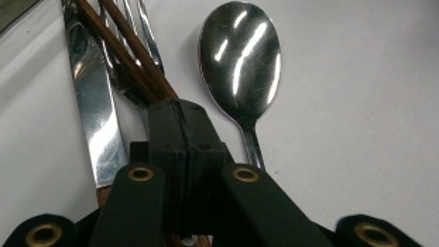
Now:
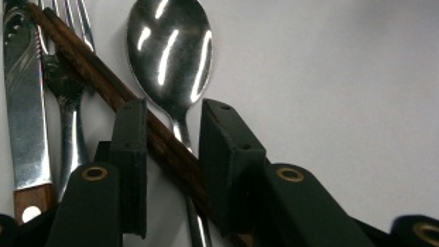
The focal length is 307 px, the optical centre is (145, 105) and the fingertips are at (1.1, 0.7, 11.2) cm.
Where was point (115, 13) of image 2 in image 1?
[179, 27]
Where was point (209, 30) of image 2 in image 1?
[278, 45]
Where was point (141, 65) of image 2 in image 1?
[216, 76]
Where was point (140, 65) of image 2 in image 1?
[215, 76]
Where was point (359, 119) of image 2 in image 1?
[430, 139]
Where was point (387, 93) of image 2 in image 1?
out of view
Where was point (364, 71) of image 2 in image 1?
[432, 92]
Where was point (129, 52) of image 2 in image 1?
[201, 63]
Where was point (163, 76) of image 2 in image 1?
[234, 87]
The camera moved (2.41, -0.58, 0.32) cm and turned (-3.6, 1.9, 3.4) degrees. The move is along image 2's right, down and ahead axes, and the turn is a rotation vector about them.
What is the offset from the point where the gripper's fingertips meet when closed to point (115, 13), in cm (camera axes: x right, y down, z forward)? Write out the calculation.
Same point in image 1: (179, 27)
Lens distortion: small
With the camera's turn undone = (179, 27) rotated by (3.6, -1.9, -3.4) degrees = (164, 5)
Disparity in x = 164 − 115 = 49 px
Pixels from centre = 164 − 145 = 19 px
Depth = (focal length × move right − pixels from centre × move ahead) / disparity = (307 × 2.41 − 19 × 0.32) / 49 = (739.87 − 6.08) / 49 = 733.79 / 49 = 15.0 cm
Right of the camera = (x − centre x) × depth / focal length = (115 − 145) × 15.0 / 307 = -1.5 cm
Down from the camera = (y − centre y) × depth / focal length = (13 − 105) × 15.0 / 307 = -4.5 cm
Offset = (right, down, depth) − fingertips = (-1.5, -4.5, 15.0) − (1.1, 0.7, 11.2) = (-2.6, -5.2, 3.8) cm
Is that point where the fingertips would close? no
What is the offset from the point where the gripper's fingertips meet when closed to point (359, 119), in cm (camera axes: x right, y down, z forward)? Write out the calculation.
Same point in image 1: (430, 139)
Lens distortion: small
With the camera's turn undone = (430, 139) rotated by (3.6, -1.9, -3.4) degrees = (412, 103)
Disparity in x = 412 − 359 = 53 px
Pixels from centre = 412 − 145 = 267 px
Depth = (focal length × move right − pixels from centre × move ahead) / disparity = (307 × 2.41 − 267 × 0.32) / 53 = (739.87 − 85.44) / 53 = 654.43 / 53 = 12.3 cm
Right of the camera = (x − centre x) × depth / focal length = (359 − 145) × 12.3 / 307 = 8.6 cm
Down from the camera = (y − centre y) × depth / focal length = (119 − 105) × 12.3 / 307 = 0.6 cm
Offset = (right, down, depth) − fingertips = (8.6, 0.6, 12.3) − (1.1, 0.7, 11.2) = (7.5, -0.1, 1.1) cm
Is that point where the fingertips would close? no
